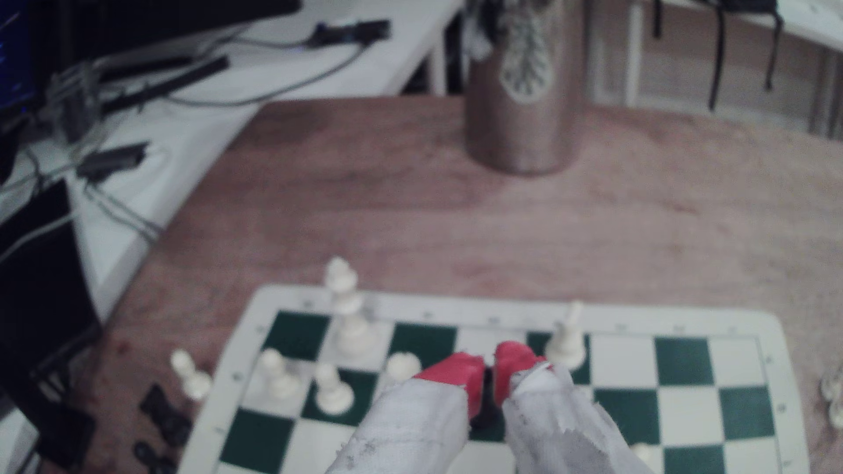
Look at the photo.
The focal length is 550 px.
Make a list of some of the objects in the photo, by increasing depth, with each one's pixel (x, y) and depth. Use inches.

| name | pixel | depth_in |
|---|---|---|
| white chess piece | [400, 366] | 9.8 |
| green and white chessboard | [713, 391] | 10.2 |
| white chess piece | [334, 396] | 10.4 |
| white chess piece | [340, 278] | 10.4 |
| white chess piece | [282, 384] | 10.6 |
| white chess piece | [196, 385] | 10.7 |
| white chess piece | [566, 347] | 10.8 |
| black computer monitor | [48, 316] | 11.8 |
| stainless steel tumbler | [524, 92] | 15.4 |
| black power adapter | [95, 167] | 19.0 |
| black power adapter | [365, 33] | 28.8 |

